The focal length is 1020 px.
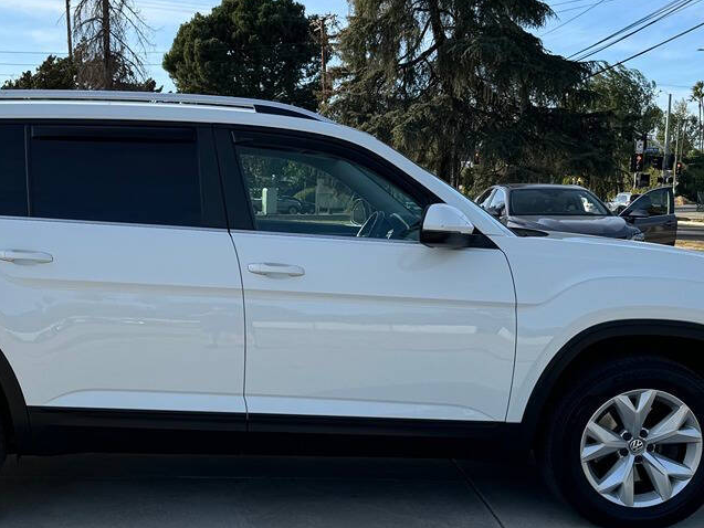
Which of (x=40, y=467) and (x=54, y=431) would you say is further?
(x=40, y=467)

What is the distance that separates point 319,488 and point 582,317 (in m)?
1.65

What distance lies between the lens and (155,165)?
4620 mm

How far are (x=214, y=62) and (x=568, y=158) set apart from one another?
2756 centimetres

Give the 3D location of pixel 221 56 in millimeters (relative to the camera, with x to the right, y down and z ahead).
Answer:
(-7170, -11247, 56448)

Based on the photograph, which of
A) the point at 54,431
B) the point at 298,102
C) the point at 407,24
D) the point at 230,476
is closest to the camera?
the point at 54,431

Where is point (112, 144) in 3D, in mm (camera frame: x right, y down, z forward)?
(-1096, -548, 4640)

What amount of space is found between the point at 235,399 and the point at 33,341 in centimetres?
93

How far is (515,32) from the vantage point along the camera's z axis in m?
34.0

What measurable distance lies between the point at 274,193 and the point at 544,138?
99.5 ft

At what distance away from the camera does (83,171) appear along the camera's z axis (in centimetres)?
457

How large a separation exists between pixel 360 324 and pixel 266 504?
117 centimetres

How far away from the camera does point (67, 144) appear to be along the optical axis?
15.1 feet

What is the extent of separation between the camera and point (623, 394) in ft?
15.6

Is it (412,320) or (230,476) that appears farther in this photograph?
(230,476)

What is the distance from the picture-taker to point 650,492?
486 cm

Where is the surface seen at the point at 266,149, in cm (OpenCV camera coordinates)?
(-40, -52, 475)

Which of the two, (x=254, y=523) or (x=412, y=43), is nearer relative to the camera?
(x=254, y=523)

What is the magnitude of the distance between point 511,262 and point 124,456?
260cm

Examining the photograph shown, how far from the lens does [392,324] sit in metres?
4.52

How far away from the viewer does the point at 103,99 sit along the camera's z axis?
15.6 feet

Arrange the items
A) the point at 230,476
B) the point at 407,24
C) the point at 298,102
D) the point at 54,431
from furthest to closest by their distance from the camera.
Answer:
the point at 298,102 → the point at 407,24 → the point at 230,476 → the point at 54,431

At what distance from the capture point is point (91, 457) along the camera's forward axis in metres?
5.76
